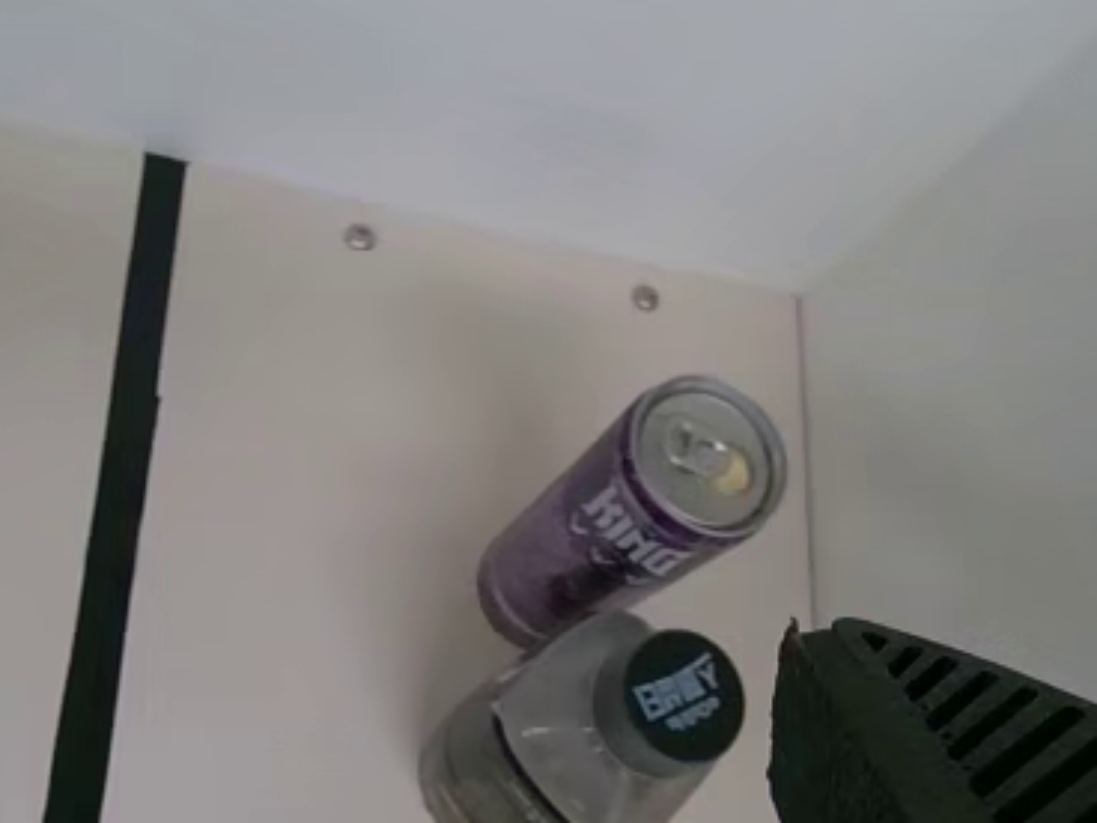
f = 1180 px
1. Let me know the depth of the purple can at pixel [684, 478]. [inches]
14.2 in
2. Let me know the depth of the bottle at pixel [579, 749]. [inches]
13.6 in
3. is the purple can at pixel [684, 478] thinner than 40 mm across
no
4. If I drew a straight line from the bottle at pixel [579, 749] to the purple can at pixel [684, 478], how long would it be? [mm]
89 mm
